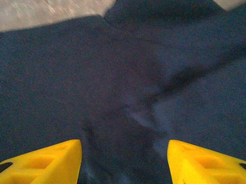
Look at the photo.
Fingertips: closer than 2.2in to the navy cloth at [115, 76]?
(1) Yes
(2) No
2
